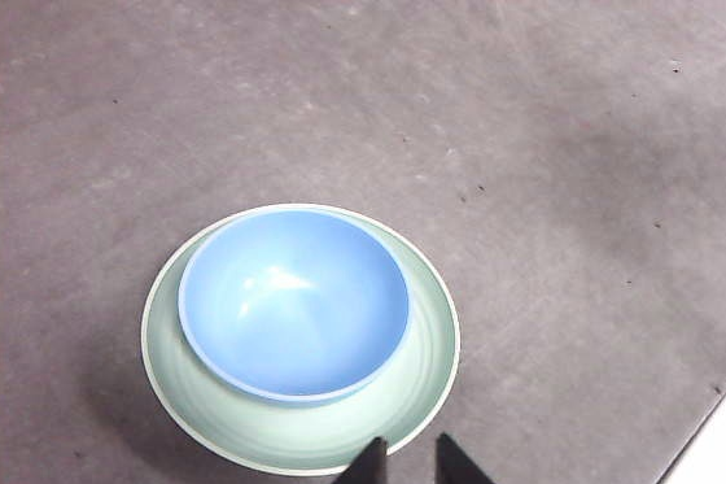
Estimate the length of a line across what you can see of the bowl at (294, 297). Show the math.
Real span ≈ 13.9 cm
Edge pixels: (177, 301), (408, 311)
Apparent span = √((408 − 177)² + (311 − 301)²) = 231 px
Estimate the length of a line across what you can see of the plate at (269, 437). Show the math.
Real span ≈ 19.7 cm
Edge pixels: (141, 339), (459, 339)
Apparent span = 459 − 141 = 318 px
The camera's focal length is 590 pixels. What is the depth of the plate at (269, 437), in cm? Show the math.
Depth = focal length × real span / apparent span = 590 × 19.7 / 318 = 36.6 cm
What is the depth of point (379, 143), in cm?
51.9
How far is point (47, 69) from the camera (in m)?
0.49
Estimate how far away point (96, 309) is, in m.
0.38
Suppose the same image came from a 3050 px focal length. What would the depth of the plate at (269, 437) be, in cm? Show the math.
Depth = focal length × real span / apparent span = 3050 × 19.7 / 318 = 188.9 cm
